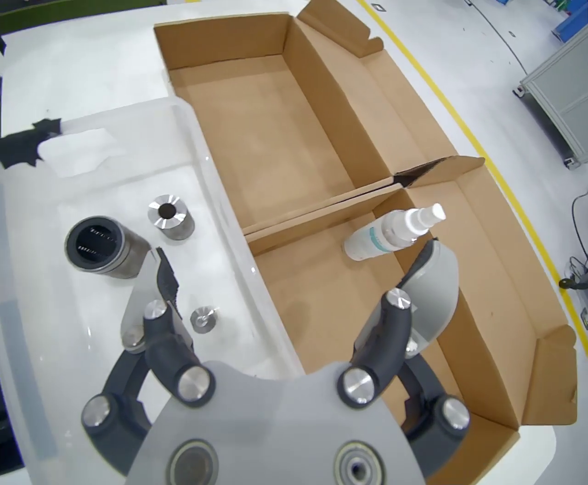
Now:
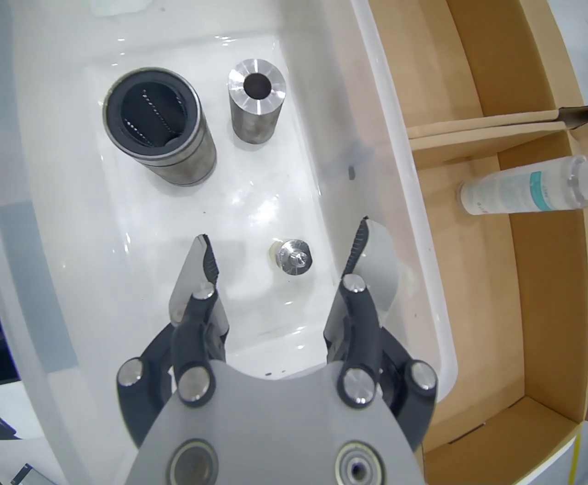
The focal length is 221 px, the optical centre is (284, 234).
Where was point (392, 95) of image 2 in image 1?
[231, 214]
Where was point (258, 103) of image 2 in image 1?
[168, 221]
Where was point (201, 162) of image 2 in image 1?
[134, 263]
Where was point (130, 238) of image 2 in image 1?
[89, 323]
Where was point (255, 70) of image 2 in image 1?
[165, 201]
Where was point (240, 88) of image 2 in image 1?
[155, 214]
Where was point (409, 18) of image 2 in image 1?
[286, 134]
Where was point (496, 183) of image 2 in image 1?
[357, 237]
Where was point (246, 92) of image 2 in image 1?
[160, 216]
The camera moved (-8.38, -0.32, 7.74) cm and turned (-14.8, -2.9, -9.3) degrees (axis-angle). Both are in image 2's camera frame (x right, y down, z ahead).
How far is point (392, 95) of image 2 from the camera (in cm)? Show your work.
In image 1: (231, 214)
Lens distortion: too large to triangulate
Depth ≈ 10.5 cm
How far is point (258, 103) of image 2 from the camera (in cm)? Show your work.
In image 1: (168, 221)
Lens distortion: small
Corrected for the turn = (168, 221) rotated by (14.8, 2.9, 9.3) degrees = (184, 144)
Disparity in x = 184 − 258 = -74 px
Pixels from centre = 184 − 284 = -100 px
Depth = (focal length × move right − pixels from centre × move ahead) ÷ disparity = (221 × (-8.38) − (-100) × 7.74) ÷ (-74) = (-1851.98 − (-774)) ÷ (-74) = -1077.98 ÷ (-74) = 14.6 cm
